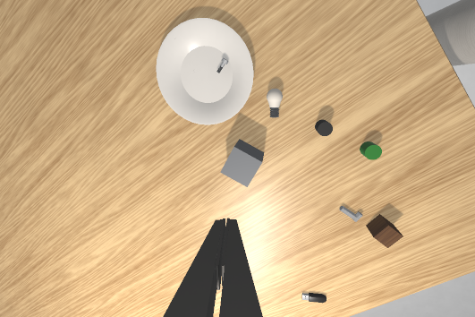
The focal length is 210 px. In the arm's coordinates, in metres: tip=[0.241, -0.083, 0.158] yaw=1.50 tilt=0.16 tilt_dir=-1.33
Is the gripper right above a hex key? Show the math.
Hex key: pixel (351, 214)
Spot straight below the gripper: (257, 138)
Gap right in the picture ≈ 0.151 m
Gap up in the picture ≈ -0.119 m
Picture right, in the arm's axes = (cos(yaw), sin(yaw)) = (cos(1.50), sin(1.50)) = (0.071, 0.997)
Picture up, in the arm's axes = (-sin(yaw), cos(yaw)) = (-0.997, 0.071)
Move = gap right × picture right + gap up × picture up = 0.151 × (0.071, 0.997) + (-0.119) × (-0.997, 0.071) = (0.129, 0.142) m
Goal = tip + move = (0.241, -0.083) + (0.129, 0.142) = (0.370, 0.059) m
Length of the move = √(0.129² + 0.142²) = 0.192 m
Lined up (within 0.02 m)? 0.192 ≥ 0.02, so no
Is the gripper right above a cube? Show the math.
Cube: pixel (242, 163)
Spot straight below the gripper: (257, 138)
Gap right in the picture ≈ -0.016 m
Gap up in the picture ≈ -0.024 m
Picture right, in the arm's axes = (cos(yaw), sin(yaw)) = (cos(1.50), sin(1.50)) = (0.071, 0.997)
Picture up, in the arm's axes = (-sin(yaw), cos(yaw)) = (-0.997, 0.071)
Move = gap right × picture right + gap up × picture up = -0.016 × (0.071, 0.997) + (-0.024) × (-0.997, 0.071) = (0.023, -0.018) m
Goal = tip + move = (0.241, -0.083) + (0.023, -0.018) = (0.264, -0.101) m
Length of the move = √(0.023² + (-0.018)²) = 0.029 m
Lined up (within 0.02 m)? 0.029 ≥ 0.02, so no
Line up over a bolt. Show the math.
Bolt: pixel (222, 64)
Spot straight below the gripper: (257, 138)
Gap right in the picture ≈ -0.049 m
Gap up in the picture ≈ 0.108 m
Picture right, in the arm's axes = (cos(yaw), sin(yaw)) = (cos(1.50), sin(1.50)) = (0.071, 0.997)
Picture up, in the arm's axes = (-sin(yaw), cos(yaw)) = (-0.997, 0.071)
Move = gap right × picture right + gap up × picture up = -0.049 × (0.071, 0.997) + 0.108 × (-0.997, 0.071) = (-0.111, -0.041) m
Goal = tip + move = (0.241, -0.083) + (-0.111, -0.041) = (0.130, -0.124) m
Length of the move = √((-0.111)² + (-0.041)²) = 0.118 m
Lined up before the move (within 0.02 m)? 0.118 ≥ 0.02, so no
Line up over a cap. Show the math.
Cap: pixel (324, 127)
Spot straight below the gripper: (257, 138)
Gap right in the picture ≈ 0.094 m
Gap up in the picture ≈ 0.024 m
Picture right, in the arm's axes = (cos(yaw), sin(yaw)) = (cos(1.50), sin(1.50)) = (0.071, 0.997)
Picture up, in the arm's axes = (-sin(yaw), cos(yaw)) = (-0.997, 0.071)
Move = gap right × picture right + gap up × picture up = 0.094 × (0.071, 0.997) + 0.024 × (-0.997, 0.071) = (-0.017, 0.095) m
Goal = tip + move = (0.241, -0.083) + (-0.017, 0.095) = (0.224, 0.012) m
Length of the move = √((-0.017)² + 0.095²) = 0.097 m
Lined up before the move (within 0.02 m)? 0.097 ≥ 0.02, so no
